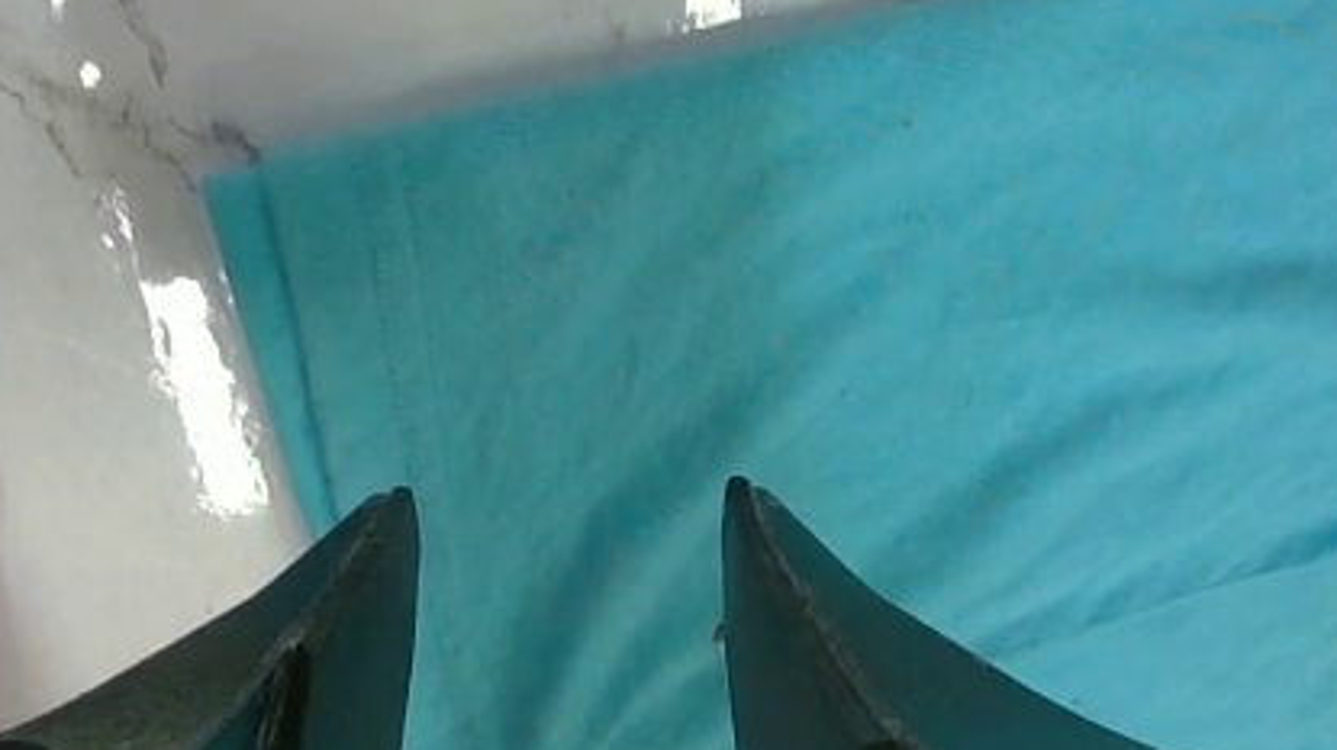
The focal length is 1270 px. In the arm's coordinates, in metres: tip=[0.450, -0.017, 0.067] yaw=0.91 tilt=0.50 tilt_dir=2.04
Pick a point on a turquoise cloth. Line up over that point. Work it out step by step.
Turquoise cloth: pixel (1132, 291)
Spot straight below the gripper: (489, 346)
Gap right in the picture: about 0.116 m
Gap up in the picture: about -0.003 m
Picture right, in the arm's axes = (cos(yaw), sin(yaw)) = (cos(0.91), sin(0.91)) = (0.614, 0.790)
Picture up, in the arm's axes = (-sin(yaw), cos(yaw)) = (-0.790, 0.614)
Move = gap right * picture right + gap up * picture up = 0.116 * (0.614, 0.790) + (-0.003) * (-0.790, 0.614) = (0.074, 0.090) m
Goal = tip + move = (0.450, -0.017) + (0.074, 0.090) = (0.524, 0.073) m
Distance to move = sqrt(0.074^2 + 0.090^2) = 0.117 m
Lined up to begin with (within 0.02 m)? 0.117 >= 0.02, so no
